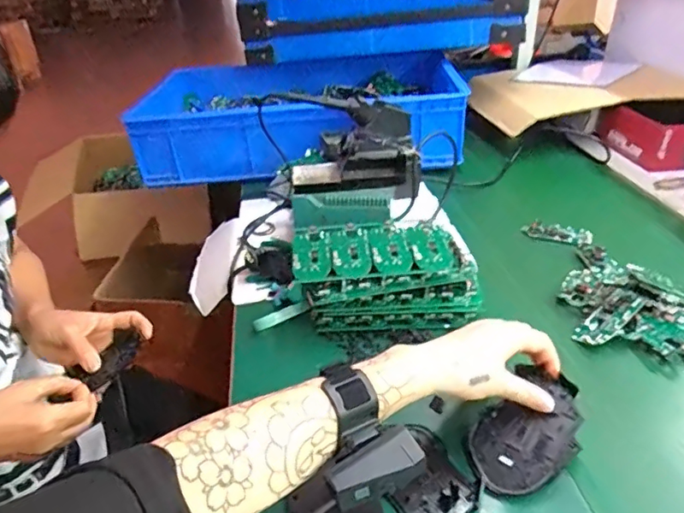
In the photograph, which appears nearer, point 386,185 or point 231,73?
point 386,185

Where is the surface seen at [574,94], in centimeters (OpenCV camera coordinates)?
(48.9, -34.0, 111.1)

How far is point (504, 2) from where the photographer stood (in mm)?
1073

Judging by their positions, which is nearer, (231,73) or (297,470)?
(297,470)

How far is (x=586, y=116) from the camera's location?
1.113 meters

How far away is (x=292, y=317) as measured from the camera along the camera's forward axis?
2.139ft

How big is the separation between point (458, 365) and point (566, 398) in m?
0.122

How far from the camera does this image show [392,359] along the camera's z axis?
42.9 cm

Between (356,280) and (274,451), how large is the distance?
0.291m

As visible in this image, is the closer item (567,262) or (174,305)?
(567,262)

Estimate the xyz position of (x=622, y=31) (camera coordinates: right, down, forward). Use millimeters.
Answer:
(744, -597, 1401)

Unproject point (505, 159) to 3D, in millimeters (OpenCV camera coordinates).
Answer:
(329, -195, 1063)

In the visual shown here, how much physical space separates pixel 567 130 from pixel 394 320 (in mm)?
661

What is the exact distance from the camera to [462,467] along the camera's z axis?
1.523 ft

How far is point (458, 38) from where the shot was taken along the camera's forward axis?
3.628 ft

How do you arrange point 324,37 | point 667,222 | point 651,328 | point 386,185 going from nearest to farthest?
point 651,328 → point 386,185 → point 667,222 → point 324,37

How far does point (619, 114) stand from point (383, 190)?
63.3 cm

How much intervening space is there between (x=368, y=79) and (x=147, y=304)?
69.7 cm

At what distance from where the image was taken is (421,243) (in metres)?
0.655

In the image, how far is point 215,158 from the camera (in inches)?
40.95

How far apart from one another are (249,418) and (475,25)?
3.277 ft

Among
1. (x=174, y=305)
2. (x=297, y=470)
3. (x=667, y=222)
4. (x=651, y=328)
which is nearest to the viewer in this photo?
(x=297, y=470)

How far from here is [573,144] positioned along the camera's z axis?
3.490ft
